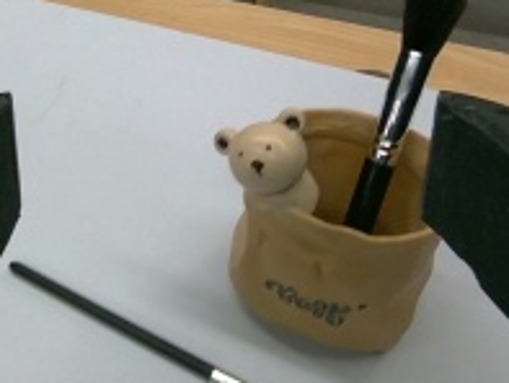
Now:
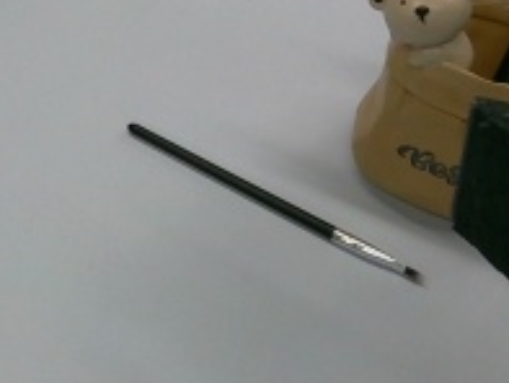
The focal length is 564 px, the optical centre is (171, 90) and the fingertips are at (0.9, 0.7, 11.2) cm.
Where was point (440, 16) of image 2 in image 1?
[276, 167]
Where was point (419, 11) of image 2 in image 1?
[255, 165]
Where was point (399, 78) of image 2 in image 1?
[255, 219]
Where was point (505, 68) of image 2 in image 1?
[357, 199]
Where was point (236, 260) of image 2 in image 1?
out of view
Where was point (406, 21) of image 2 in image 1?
[247, 172]
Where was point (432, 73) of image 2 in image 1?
[280, 217]
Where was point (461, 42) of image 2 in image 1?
[304, 184]
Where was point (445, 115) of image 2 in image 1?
[299, 255]
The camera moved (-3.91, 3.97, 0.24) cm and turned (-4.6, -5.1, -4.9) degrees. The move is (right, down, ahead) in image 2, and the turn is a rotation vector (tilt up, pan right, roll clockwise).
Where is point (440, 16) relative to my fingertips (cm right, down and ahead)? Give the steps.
Same point in image 1: (276, 167)
Lens distortion: small
Corrected for the turn = (276, 167) rotated by (4.6, 5.1, 4.9) degrees = (323, 133)
Disparity in x = 323 - 440 = -117 px
Pixels from centre = 323 - 171 = 152 px
Depth = (focal length * move right - pixels from centre * move ahead) / disparity = (564 * (-3.91) - 152 * 0.24) / (-117) = (-2205.24 - 36.48) / (-117) = -2241.72 / (-117) = 19.2 cm
Right of the camera = (x - centre x) * depth / focal length = (440 - 171) * 19.2 / 564 = 9.2 cm
Down from the camera = (y - centre y) * depth / focal length = (16 - 90) * 19.2 / 564 = -2.5 cm
Offset = (right, down, depth) - fingertips = (9.2, -2.5, 19.2) - (0.9, 0.7, 11.2) = (8.3, -3.2, 8.0) cm
Between the fingers? no
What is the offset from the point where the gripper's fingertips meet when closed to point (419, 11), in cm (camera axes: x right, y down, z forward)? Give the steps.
Same point in image 1: (255, 165)
Lens distortion: small
Corrected for the turn = (255, 165) rotated by (4.6, 5.1, 4.9) degrees = (301, 129)
Disparity in x = 301 - 419 = -118 px
Pixels from centre = 301 - 171 = 130 px
Depth = (focal length * move right - pixels from centre * move ahead) / disparity = (564 * (-3.91) - 130 * 0.24) / (-118) = (-2205.24 - 31.2) / (-118) = -2236.44 / (-118) = 19.0 cm
Right of the camera = (x - centre x) * depth / focal length = (419 - 171) * 19.0 / 564 = 8.4 cm
Down from the camera = (y - centre y) * depth / focal length = (11 - 90) * 19.0 / 564 = -2.7 cm
Offset = (right, down, depth) - fingertips = (8.4, -2.7, 19.0) - (0.9, 0.7, 11.2) = (7.5, -3.4, 7.8) cm
Between the fingers? no
